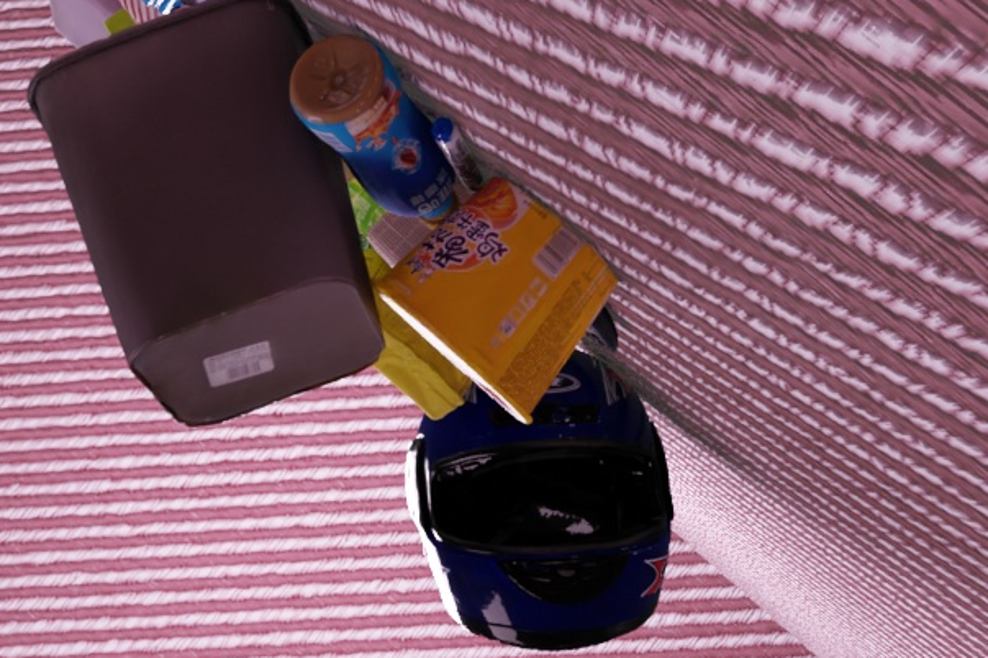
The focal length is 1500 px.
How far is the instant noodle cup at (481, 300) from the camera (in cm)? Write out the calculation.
Edges: (376, 280), (533, 420)
Actual span ≈ 13.6 cm
Span in pixels = √((533 − 376)² + (420 − 280)²) = 210 px
Distance from the camera = focal length × actual span ÷ span in pixels = 1500 × 13.6 ÷ 210 = 97.1 cm
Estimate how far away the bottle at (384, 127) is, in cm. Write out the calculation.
Edges: (308, 48), (452, 209)
Actual span ≈ 14.2 cm
Span in pixels = √((452 − 308)² + (209 − 48)²) = 216 px
Distance from the camera = focal length × actual span ÷ span in pixels = 1500 × 14.2 ÷ 216 = 98.6 cm
